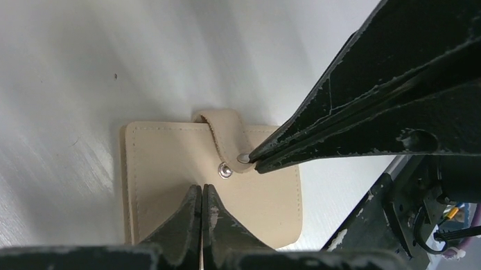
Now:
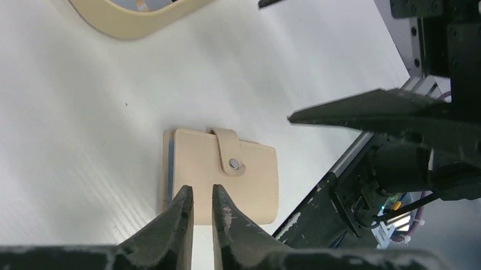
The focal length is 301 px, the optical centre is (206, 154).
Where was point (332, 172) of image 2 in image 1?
[387, 173]
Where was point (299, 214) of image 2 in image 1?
[346, 231]
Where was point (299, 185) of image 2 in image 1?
[348, 192]
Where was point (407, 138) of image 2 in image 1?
moved
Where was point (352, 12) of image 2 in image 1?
out of view
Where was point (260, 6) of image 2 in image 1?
out of view
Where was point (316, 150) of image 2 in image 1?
hidden
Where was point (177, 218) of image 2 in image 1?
on the gripper
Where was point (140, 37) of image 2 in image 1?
out of view
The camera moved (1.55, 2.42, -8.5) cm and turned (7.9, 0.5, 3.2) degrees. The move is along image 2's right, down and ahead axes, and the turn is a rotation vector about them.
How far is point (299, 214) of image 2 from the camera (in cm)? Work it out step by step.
In image 1: (346, 231)
Lens distortion: small
With the camera's turn undone = (346, 231) rotated by (-7.9, -0.5, -3.2) degrees = (354, 268)
Parallax in x = 354 − 299 = 55 px
Pixels from centre = 354 − 206 = 148 px
Depth = (focal length × move right − pixels from centre × move ahead) ÷ parallax = (301 × 1.55 − 148 × (-8.5)) ÷ 55 = (466.55 − (-1258)) ÷ 55 = 1724.55 ÷ 55 = 31.4 cm
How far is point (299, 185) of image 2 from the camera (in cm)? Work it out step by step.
In image 1: (348, 192)
Lens distortion: small
With the camera's turn undone = (348, 192) rotated by (-7.9, -0.5, -3.2) degrees = (351, 227)
Parallax in x = 351 − 299 = 52 px
Pixels from centre = 351 − 206 = 145 px
Depth = (focal length × move right − pixels from centre × move ahead) ÷ parallax = (301 × 1.55 − 145 × (-8.5)) ÷ 52 = (466.55 − (-1232.5)) ÷ 52 = 1699.05 ÷ 52 = 32.7 cm
